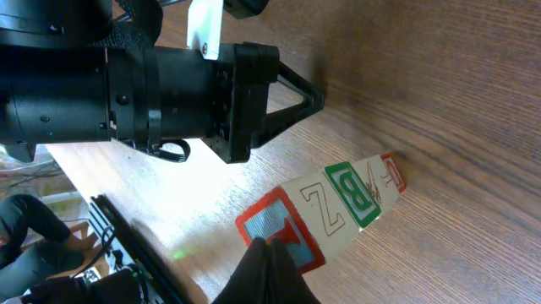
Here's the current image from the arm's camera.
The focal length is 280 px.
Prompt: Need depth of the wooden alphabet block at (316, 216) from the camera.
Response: 10.8 cm

